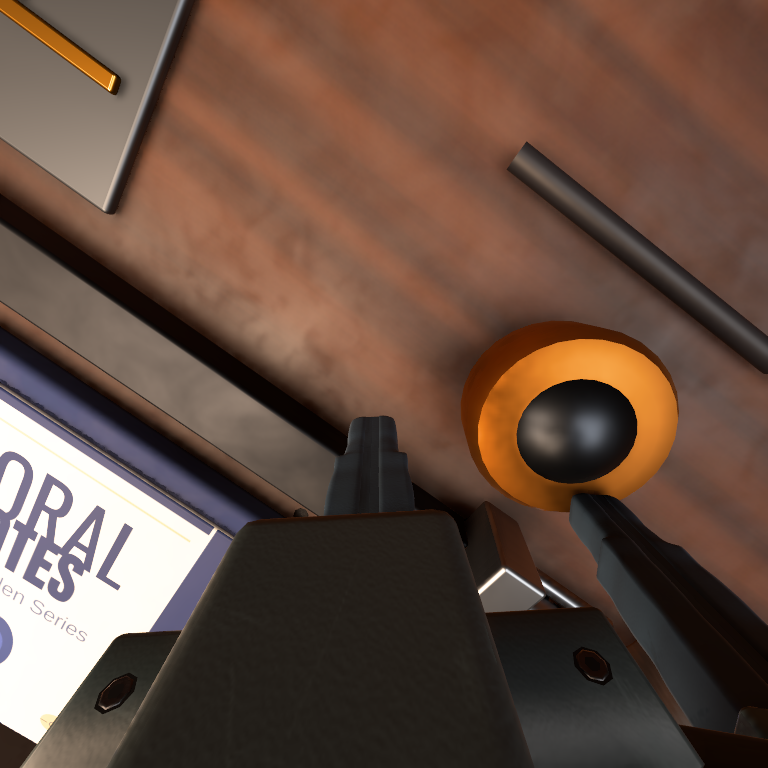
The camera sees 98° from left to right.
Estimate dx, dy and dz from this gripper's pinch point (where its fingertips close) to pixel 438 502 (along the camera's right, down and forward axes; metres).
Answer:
(0.043, 0.058, 0.064)

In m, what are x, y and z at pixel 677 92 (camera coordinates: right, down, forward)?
(0.141, -0.140, 0.161)

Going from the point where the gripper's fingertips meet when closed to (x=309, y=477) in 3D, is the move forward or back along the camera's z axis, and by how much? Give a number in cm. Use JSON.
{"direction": "forward", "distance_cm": 4.4}

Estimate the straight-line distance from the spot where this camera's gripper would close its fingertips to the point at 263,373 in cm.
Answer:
10.1

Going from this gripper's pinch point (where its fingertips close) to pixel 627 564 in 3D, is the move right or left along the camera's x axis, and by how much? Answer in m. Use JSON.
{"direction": "right", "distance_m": 0.088}

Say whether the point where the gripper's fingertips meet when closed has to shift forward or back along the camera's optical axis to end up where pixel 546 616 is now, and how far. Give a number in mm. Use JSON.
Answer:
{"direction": "back", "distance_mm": 113}

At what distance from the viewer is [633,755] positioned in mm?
38

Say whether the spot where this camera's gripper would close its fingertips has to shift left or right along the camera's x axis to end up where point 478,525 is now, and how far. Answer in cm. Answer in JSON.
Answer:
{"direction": "right", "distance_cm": 6.7}

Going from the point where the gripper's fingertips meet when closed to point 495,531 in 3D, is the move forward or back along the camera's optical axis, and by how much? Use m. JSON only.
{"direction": "forward", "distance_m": 0.034}

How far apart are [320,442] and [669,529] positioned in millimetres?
237

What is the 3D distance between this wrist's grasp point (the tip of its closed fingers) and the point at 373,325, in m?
0.073

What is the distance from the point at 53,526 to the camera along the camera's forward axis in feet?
0.819

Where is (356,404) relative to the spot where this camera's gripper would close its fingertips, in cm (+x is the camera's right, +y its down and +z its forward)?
(-1.3, -1.0, 5.7)

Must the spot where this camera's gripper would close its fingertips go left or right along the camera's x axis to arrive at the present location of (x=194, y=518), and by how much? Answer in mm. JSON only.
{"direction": "left", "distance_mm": 126}

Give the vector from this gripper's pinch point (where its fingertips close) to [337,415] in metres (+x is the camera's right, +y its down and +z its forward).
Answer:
(-0.027, -0.002, 0.061)

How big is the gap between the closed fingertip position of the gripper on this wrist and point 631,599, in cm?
11.3

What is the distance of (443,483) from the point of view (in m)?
0.232

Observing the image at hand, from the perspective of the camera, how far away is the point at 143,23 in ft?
0.564

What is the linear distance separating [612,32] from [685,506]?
0.876 feet

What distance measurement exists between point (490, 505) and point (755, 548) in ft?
0.569
